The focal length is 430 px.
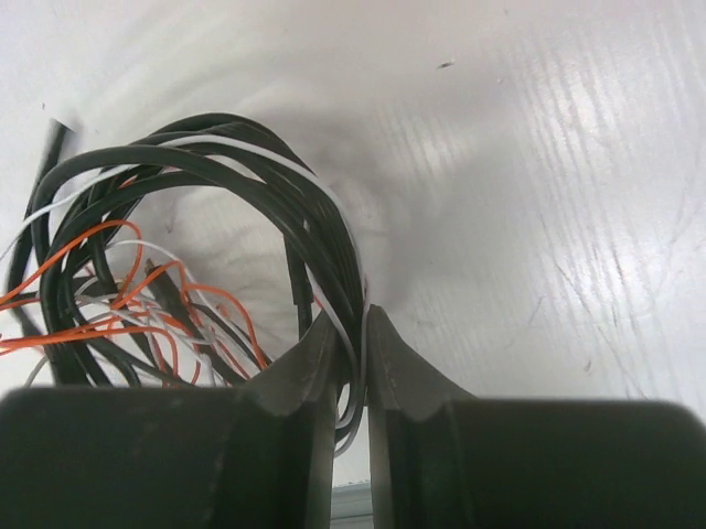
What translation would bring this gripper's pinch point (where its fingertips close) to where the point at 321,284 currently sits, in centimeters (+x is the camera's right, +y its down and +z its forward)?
(-0.8, -1.0, -1.9)

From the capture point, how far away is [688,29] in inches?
6.09

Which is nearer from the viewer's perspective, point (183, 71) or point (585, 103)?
point (585, 103)

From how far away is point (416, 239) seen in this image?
19.8 centimetres

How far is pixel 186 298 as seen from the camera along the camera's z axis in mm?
227

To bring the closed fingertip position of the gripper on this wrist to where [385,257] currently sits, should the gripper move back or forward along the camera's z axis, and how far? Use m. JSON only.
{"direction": "forward", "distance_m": 0.054}

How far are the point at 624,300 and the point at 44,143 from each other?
0.311 m

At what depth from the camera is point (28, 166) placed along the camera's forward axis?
0.837 ft

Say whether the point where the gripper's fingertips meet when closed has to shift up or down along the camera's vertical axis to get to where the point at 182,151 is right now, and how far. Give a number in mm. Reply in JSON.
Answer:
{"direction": "up", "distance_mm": 53}

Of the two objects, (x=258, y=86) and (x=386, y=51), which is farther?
(x=258, y=86)

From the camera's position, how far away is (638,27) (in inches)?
6.22

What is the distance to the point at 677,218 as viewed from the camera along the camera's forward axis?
0.550 feet

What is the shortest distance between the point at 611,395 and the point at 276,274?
16.7cm

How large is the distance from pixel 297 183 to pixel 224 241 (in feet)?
0.314

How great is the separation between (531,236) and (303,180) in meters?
0.101

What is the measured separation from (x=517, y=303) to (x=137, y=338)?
0.187 meters

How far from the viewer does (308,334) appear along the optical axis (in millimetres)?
115

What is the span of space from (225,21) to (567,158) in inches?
6.48

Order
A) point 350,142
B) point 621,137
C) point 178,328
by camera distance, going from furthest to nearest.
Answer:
1. point 178,328
2. point 350,142
3. point 621,137

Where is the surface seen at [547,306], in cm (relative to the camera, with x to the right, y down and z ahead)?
(8.5, 2.0, 18.9)

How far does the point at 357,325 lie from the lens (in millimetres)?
133

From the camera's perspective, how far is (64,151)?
24.4 centimetres

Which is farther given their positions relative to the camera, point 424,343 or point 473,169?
point 424,343

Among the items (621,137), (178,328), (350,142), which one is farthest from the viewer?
(178,328)

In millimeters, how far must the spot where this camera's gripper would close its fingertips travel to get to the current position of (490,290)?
77

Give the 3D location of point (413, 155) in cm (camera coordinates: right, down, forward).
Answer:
(2.6, -4.6, 18.9)

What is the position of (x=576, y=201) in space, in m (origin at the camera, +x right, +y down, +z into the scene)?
(0.091, -0.024, 0.175)
